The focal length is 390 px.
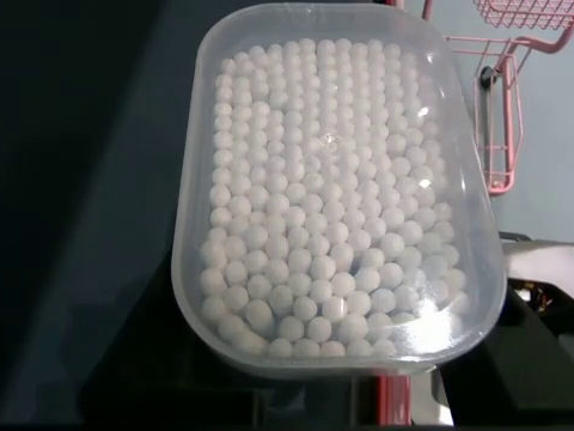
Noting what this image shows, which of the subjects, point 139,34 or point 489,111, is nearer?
point 139,34

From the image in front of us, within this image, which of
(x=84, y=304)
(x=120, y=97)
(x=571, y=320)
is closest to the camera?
(x=84, y=304)

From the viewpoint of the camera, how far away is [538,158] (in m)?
1.26

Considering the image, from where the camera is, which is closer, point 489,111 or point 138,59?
point 138,59

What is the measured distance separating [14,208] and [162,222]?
6.9 cm

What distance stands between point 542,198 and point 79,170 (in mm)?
1332

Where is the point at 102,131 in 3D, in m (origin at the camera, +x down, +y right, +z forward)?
(-0.043, -0.096, 0.203)

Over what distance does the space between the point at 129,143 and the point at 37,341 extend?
0.328ft

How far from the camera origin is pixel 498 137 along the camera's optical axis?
124.9 cm

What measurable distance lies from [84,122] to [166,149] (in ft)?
0.15

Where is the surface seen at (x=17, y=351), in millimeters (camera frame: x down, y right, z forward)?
(54, -107, 154)

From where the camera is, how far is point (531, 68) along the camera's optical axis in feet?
4.77

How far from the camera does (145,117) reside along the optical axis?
0.682 feet

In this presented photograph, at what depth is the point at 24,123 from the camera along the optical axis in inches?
8.07

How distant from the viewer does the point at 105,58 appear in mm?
226

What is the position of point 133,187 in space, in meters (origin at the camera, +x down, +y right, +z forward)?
(-0.013, -0.074, 0.190)

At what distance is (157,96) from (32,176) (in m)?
0.07

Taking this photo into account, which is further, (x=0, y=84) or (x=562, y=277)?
(x=562, y=277)

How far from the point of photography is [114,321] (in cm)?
16.2

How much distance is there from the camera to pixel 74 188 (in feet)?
0.62

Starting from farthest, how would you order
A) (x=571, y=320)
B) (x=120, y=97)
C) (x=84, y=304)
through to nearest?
(x=571, y=320)
(x=120, y=97)
(x=84, y=304)

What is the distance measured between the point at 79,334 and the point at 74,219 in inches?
2.09

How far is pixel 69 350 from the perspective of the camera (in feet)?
0.51
